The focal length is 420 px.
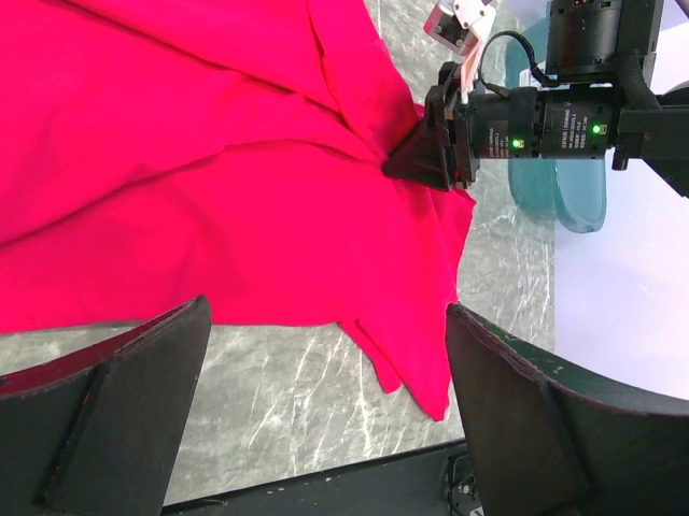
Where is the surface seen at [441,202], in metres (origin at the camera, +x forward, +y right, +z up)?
(0.506, 0.119, 0.070)

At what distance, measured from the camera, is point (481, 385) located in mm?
109

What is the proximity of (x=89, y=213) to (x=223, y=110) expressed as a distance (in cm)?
11.9

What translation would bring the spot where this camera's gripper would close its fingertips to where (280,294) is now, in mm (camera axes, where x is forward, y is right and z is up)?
(203, -46, -10)

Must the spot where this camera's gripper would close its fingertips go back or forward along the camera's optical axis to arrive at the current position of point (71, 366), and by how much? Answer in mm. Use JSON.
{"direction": "back", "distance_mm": 63}

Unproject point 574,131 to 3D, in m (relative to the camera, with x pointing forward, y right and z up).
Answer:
(0.328, 0.182, 0.102)

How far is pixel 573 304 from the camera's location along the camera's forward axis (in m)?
0.791

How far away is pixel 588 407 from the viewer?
0.061m

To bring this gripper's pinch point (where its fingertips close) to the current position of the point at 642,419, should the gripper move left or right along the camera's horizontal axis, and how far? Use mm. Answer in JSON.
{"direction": "right", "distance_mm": 42}

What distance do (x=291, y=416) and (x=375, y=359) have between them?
0.108 meters

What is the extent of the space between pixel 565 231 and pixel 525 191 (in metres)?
0.215

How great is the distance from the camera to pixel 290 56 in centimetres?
36.3

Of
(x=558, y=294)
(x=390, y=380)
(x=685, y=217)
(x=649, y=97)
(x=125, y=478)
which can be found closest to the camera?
(x=125, y=478)

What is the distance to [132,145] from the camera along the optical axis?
269 millimetres

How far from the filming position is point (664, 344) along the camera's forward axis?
0.684m

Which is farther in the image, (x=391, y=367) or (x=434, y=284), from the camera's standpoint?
(x=434, y=284)

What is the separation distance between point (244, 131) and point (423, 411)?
36.0 cm

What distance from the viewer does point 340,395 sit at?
400mm

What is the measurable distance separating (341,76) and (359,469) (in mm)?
377

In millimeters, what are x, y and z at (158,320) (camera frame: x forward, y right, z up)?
(120, -53, -17)

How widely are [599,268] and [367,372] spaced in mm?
573

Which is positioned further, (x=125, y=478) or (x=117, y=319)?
(x=117, y=319)

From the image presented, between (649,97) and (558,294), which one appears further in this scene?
(558,294)

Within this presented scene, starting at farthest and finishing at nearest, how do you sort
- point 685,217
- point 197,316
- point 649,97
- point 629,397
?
point 685,217, point 649,97, point 197,316, point 629,397

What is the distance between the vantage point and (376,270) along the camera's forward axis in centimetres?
42.9

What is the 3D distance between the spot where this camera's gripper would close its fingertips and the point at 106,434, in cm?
7.9

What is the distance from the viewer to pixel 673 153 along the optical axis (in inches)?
11.01
